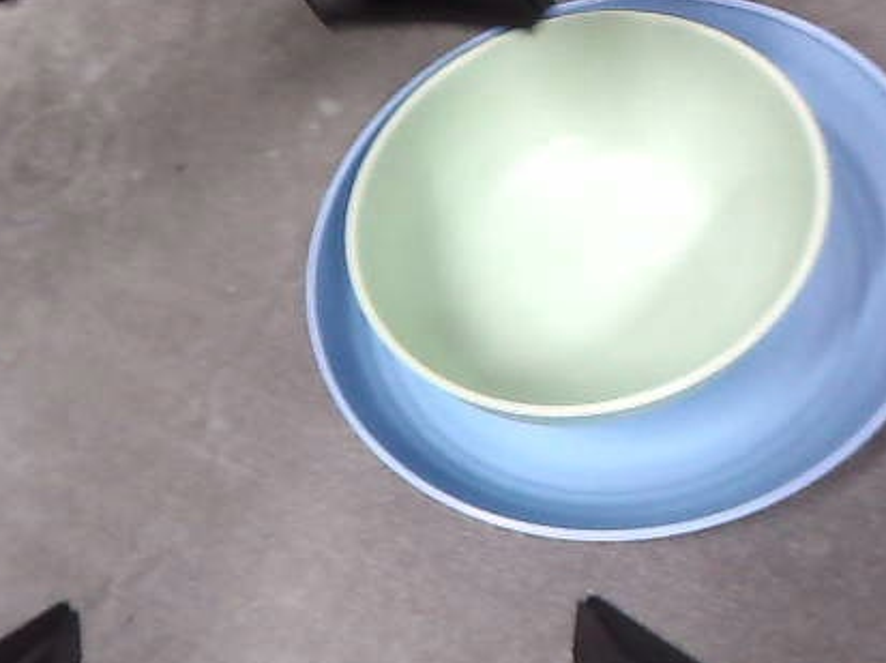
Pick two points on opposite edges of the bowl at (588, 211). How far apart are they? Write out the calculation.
Real size ≈ 14.2 cm
Edge pixels: (369, 324), (807, 105)
Apparent size = √((807 - 369)² + (324 - 105)²) = 490 px
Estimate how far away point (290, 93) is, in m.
0.411
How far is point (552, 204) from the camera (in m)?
0.349
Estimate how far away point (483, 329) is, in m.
0.340
